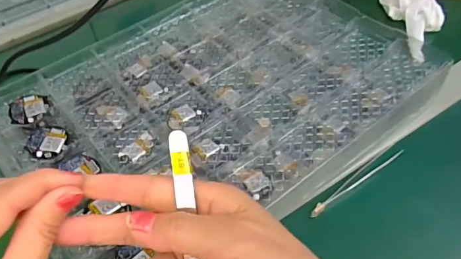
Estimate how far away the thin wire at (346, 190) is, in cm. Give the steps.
Endpoints: (310, 217), (403, 149)
True size ≈ 11.6 cm
Size in pixels = √((403 − 310)² + (217 − 149)²) = 115 px
Focal length ≈ 400 px
Depth = focal length × true size ÷ size in pixels = 400 × 11.6 ÷ 115 = 40.3 cm
